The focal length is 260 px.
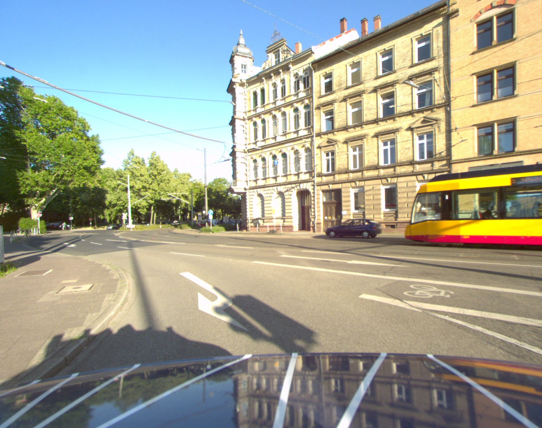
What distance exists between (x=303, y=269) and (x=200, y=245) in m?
10.6

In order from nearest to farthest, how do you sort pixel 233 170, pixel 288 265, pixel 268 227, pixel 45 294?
1. pixel 45 294
2. pixel 288 265
3. pixel 268 227
4. pixel 233 170

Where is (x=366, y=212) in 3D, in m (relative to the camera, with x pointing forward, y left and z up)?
(21.04, -7.98, 0.14)

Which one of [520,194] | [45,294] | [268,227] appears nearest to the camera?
[45,294]

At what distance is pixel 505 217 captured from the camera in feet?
30.2

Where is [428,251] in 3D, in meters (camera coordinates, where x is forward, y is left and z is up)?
(10.49, -6.74, -1.58)

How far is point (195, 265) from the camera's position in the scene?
9.92m

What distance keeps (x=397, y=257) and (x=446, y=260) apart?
5.29 feet

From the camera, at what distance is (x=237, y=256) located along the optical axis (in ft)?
38.1

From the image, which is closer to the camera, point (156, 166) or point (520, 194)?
point (520, 194)

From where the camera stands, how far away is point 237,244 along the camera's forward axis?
1674 cm

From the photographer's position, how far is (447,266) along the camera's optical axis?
727cm

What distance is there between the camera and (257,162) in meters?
29.8

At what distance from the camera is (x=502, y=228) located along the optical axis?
30.6 feet

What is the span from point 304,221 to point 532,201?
19005 mm

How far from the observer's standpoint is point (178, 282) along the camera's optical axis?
737 cm

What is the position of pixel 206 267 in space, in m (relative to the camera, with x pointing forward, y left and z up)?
(9.36, 2.20, -1.89)

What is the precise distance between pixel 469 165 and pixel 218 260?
16.9 m

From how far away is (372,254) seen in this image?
10.5 metres

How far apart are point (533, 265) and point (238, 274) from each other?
878 cm

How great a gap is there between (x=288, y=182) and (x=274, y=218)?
404cm

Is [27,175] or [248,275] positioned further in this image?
[27,175]

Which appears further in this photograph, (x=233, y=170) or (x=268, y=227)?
(x=233, y=170)
